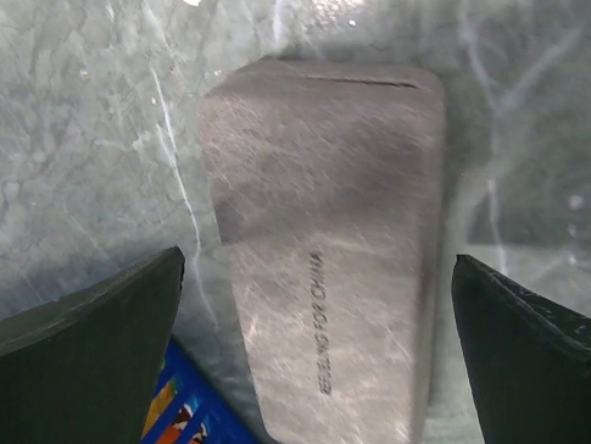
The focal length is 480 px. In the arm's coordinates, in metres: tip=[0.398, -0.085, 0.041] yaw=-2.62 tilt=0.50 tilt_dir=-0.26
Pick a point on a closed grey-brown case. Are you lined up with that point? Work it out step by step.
Closed grey-brown case: at (324, 249)
Going straight down, the gripper lands at: (315, 259)
Error right in the picture ≈ 0.005 m
Error up in the picture ≈ 0.010 m
Picture right, in the arm's axes = (cos(yaw), sin(yaw)) = (cos(-2.62), sin(-2.62)) = (-0.867, -0.498)
Picture up, in the arm's axes = (-sin(yaw), cos(yaw)) = (0.498, -0.867)
Move = error right × picture right + error up × picture up = 0.005 × (-0.867, -0.498) + 0.010 × (0.498, -0.867) = (0.001, -0.011) m
Target = tip + move = (0.398, -0.085) + (0.001, -0.011) = (0.399, -0.096) m
Length of the move = √(0.001² + (-0.011)²) = 0.011 m
Lined up (within 0.02 m)? 0.011 < 0.02, so yes
